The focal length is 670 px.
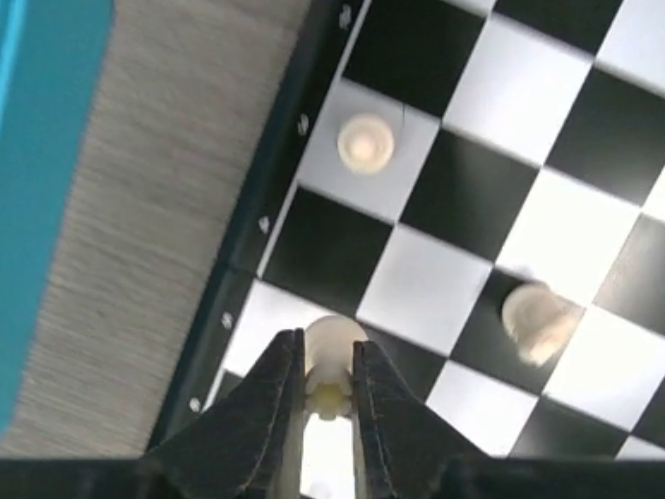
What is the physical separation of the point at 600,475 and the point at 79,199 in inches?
8.39

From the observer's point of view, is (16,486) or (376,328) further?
(376,328)

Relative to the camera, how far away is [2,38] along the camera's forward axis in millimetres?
158

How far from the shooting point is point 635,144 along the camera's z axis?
7.40 inches

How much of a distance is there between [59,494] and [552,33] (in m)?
0.18

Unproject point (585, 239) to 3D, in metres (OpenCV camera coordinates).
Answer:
(0.074, -0.003, 0.195)

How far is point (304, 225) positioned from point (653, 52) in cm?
10.8

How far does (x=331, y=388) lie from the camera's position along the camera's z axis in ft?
0.45

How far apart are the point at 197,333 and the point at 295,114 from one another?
0.246 feet

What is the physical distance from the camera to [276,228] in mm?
202

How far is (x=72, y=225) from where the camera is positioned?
8.79 inches

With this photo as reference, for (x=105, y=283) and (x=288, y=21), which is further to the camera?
(x=105, y=283)

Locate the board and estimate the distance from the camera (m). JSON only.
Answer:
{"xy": [527, 86], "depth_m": 0.187}

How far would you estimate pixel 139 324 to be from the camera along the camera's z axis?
230mm

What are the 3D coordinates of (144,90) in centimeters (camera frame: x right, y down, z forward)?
(-5.9, -5.0, 21.2)

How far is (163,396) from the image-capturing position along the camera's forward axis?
0.735 feet

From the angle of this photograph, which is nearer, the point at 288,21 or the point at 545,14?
the point at 545,14

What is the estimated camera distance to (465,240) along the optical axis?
19.8 cm
